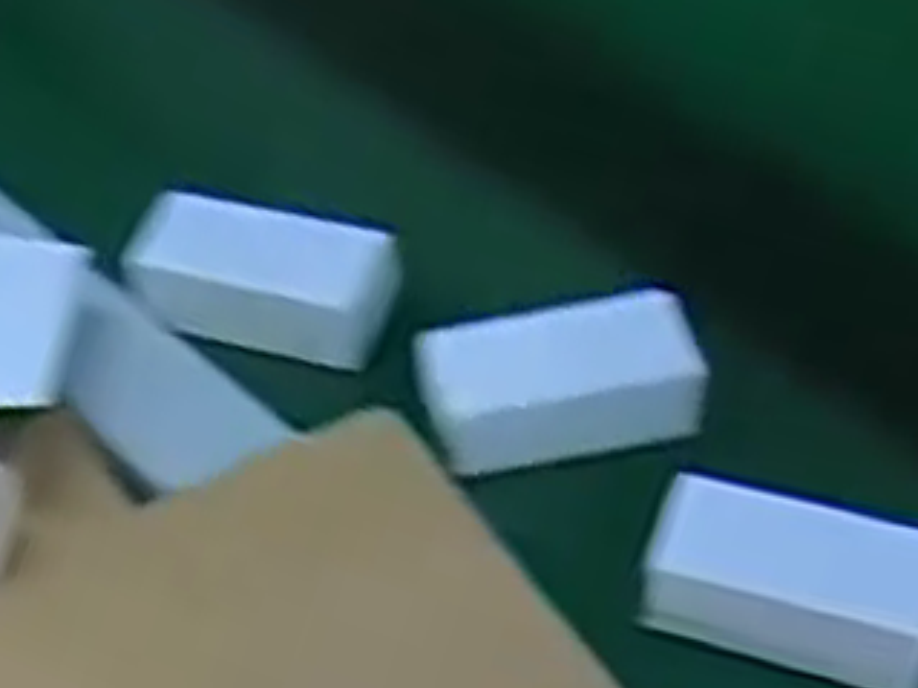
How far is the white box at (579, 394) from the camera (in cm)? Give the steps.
Endpoints: (425, 407), (703, 356)
Real span: about 10.0 cm
Span in pixels = sqrt((703 - 425)^2 + (407 - 356)^2) = 283 px
Focal length: about 1930 px
Distance = focal length * real span / span in pixels = 1930 * 10.0 / 283 = 68.2 cm
